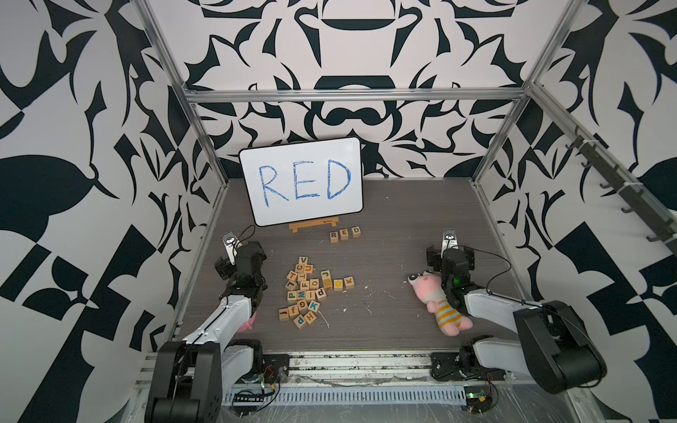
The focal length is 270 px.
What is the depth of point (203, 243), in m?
1.078
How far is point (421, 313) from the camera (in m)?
0.855
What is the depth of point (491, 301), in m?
0.578
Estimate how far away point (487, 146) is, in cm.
114.0
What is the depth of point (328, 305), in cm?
87.5
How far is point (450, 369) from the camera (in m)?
0.748
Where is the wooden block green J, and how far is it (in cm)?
(325, 275), 90.6 cm
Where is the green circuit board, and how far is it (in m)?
(475, 396), 0.723 m
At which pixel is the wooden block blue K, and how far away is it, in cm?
(313, 306), 84.1 cm
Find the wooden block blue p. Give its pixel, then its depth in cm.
(299, 320), 81.7 cm
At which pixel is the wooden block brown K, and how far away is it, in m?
(349, 282), 0.892 m
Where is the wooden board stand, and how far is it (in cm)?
(294, 226), 100.2 cm
